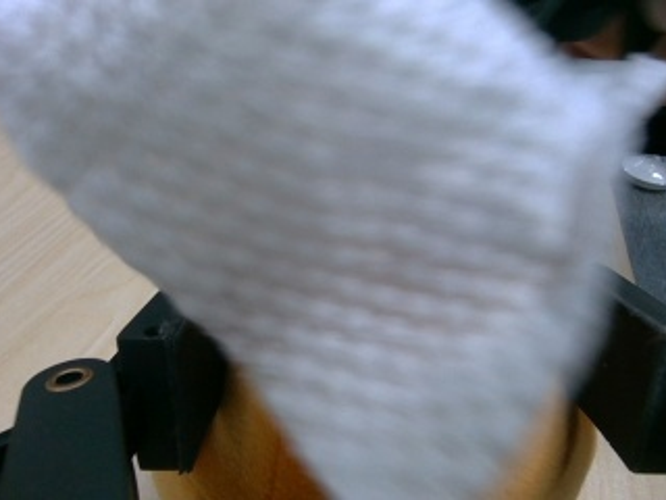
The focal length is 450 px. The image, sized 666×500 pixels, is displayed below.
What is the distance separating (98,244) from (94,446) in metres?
0.20

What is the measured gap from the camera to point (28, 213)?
0.850 feet

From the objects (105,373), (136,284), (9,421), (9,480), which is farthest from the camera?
(136,284)

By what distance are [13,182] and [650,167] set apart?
1693mm

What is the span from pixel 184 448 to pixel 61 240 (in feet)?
0.65

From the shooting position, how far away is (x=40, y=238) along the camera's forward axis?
24.3 cm

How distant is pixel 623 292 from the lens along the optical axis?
91mm

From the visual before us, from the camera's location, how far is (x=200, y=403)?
0.292 ft

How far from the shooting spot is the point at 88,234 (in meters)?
0.25

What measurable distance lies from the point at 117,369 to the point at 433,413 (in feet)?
0.18

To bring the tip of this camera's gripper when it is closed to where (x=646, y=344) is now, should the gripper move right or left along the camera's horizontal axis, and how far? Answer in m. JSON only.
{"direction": "right", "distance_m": 0.044}

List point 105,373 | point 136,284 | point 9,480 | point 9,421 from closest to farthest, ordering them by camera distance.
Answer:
point 9,480 → point 105,373 → point 9,421 → point 136,284

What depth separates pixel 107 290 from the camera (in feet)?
0.71

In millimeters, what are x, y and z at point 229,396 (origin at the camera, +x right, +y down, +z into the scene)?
(-21, 30, 92)

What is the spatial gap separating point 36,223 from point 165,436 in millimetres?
219

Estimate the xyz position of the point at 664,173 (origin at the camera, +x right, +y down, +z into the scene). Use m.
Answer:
(1.065, -0.243, 1.398)

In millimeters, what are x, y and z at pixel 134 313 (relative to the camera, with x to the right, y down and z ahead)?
(-89, 28, 205)

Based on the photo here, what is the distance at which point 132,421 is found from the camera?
0.08 m

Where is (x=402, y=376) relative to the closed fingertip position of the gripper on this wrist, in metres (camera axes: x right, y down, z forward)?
(-0.005, 0.009, -0.054)

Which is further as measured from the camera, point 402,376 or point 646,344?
point 646,344

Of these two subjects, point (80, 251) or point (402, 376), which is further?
point (80, 251)

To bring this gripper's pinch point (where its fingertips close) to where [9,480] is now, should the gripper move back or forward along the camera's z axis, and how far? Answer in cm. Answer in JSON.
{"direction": "back", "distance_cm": 5.6}

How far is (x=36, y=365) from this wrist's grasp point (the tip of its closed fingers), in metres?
0.16

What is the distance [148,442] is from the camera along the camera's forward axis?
8.5cm

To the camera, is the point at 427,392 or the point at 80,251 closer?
the point at 427,392

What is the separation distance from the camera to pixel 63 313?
0.673 ft

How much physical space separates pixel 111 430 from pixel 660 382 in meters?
0.09
